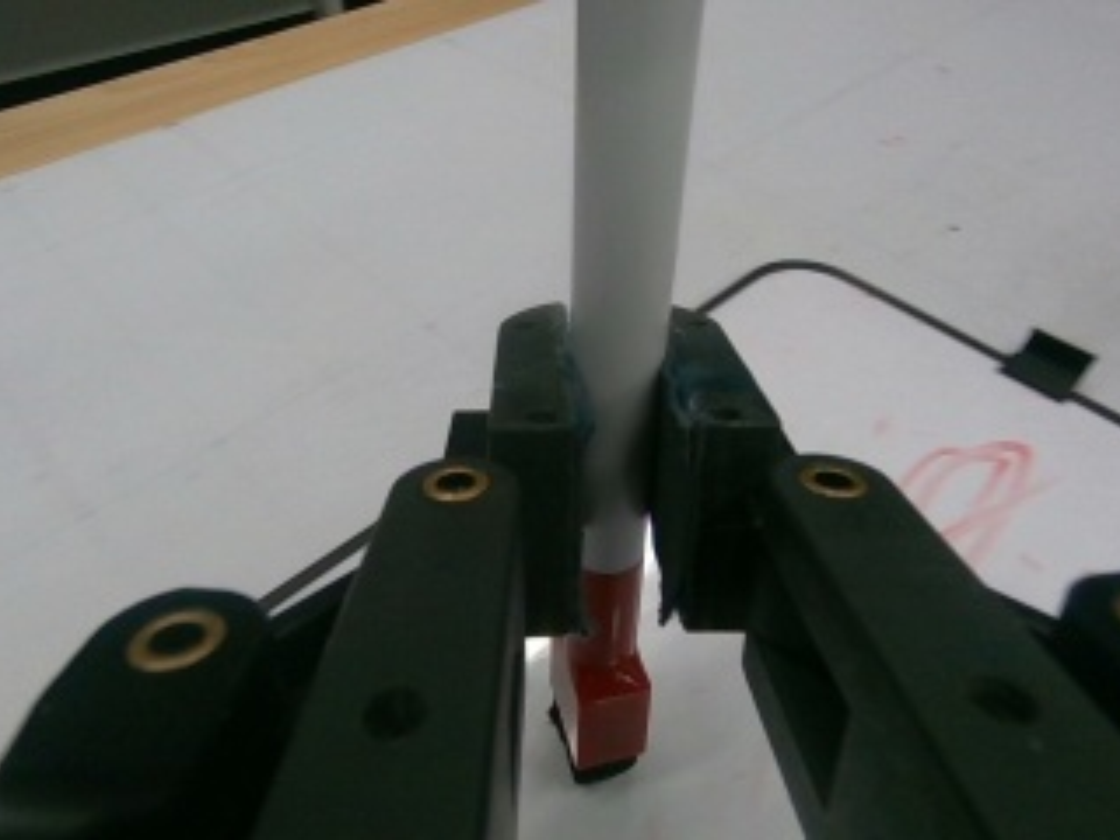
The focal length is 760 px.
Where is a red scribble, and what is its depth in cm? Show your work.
Pixel: (992, 463)
Endpoints: (942, 449), (1009, 516)
Span in pixels = √((1009 − 942)² + (516 − 449)²) = 95 px
True span ≈ 1.9 cm
Depth = focal length × true span ÷ span in pixels = 760 × 1.9 ÷ 95 = 15.2 cm
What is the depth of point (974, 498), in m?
0.160
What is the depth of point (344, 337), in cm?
19.7
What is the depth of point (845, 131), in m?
0.280
